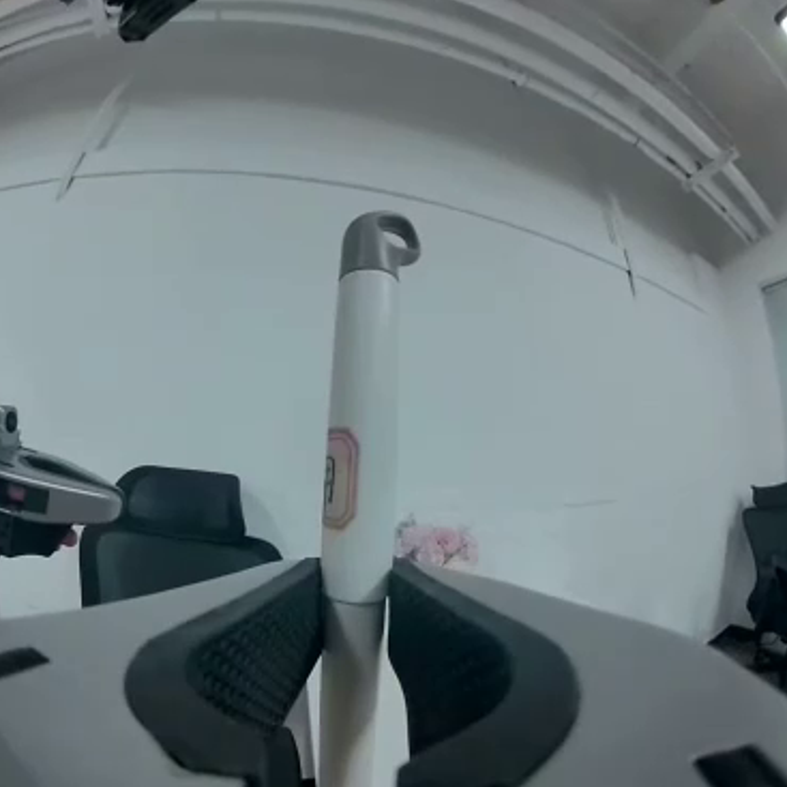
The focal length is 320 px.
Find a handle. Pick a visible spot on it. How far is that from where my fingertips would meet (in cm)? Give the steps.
Where the fingertips would meet: at (340, 561), depth ≈ 10.7 cm
Handle: at (363, 425), depth ≈ 9.7 cm
Forward = object depth - fingertip depth = 9.7 - 10.7 = -1.0 cm
Right of the fingertips ≈ 0.8 cm
Down from the fingertips ≈ -4.8 cm
Total distance = √(forward² + right² + down²) = √((-1.0)² + 0.8² + (-4.8)²) = 5.0 cm
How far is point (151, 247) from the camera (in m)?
0.85
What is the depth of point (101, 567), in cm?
63.3
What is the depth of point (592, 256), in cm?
121.9
